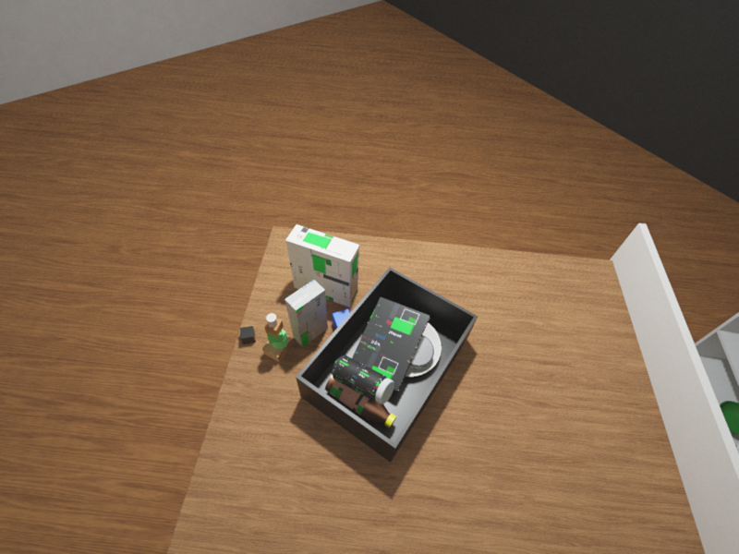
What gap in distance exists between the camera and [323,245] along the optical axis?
3.413ft

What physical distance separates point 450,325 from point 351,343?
26.7cm

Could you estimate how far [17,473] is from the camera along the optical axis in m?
1.445

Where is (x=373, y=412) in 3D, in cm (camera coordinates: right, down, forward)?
(0.9, 30.6, 95.3)

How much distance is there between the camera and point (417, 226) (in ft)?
7.260

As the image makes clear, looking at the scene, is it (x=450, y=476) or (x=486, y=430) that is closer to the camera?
(x=450, y=476)

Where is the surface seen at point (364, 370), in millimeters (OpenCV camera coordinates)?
(-11, 207, 929)

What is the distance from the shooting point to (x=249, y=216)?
220.9cm

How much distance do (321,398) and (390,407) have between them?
0.186 metres

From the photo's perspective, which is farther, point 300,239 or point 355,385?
point 300,239

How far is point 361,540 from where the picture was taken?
0.849 m

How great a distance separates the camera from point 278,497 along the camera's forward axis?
890mm

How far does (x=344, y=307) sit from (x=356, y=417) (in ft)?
1.214

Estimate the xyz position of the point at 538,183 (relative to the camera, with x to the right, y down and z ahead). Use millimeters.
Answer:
(984, -547, 2458)

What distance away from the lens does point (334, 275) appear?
3.557 feet

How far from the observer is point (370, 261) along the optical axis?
127.9 cm

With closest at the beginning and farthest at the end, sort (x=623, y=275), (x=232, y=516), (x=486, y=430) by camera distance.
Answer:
1. (x=232, y=516)
2. (x=486, y=430)
3. (x=623, y=275)

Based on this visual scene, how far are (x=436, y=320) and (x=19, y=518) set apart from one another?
1.491 meters

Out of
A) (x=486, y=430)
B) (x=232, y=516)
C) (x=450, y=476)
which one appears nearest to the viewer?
(x=232, y=516)

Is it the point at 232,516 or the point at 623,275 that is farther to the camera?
the point at 623,275

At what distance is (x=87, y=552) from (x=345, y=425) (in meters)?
1.049

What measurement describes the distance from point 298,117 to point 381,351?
2169 mm

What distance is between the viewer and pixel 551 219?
89.96 inches
